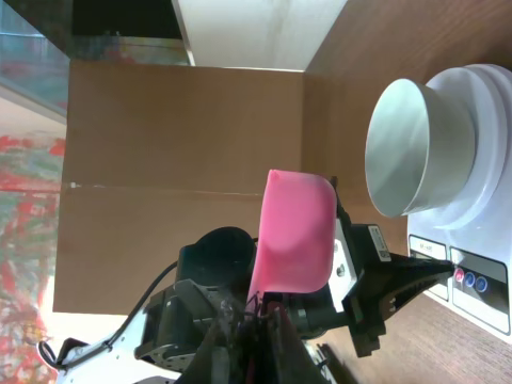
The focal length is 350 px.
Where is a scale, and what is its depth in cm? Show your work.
Location: (474, 233)
Endpoints: (468, 318), (478, 66)
Size in the image = sqrt((478 - 468)**2 + (318 - 66)**2) = 252 px
Physical size ~ 21.3 cm
Depth = focal length * physical size / size in the image = 350 * 21.3 / 252 = 29.6 cm
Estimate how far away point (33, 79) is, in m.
1.760
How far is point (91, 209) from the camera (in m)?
1.102
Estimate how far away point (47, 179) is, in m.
2.567
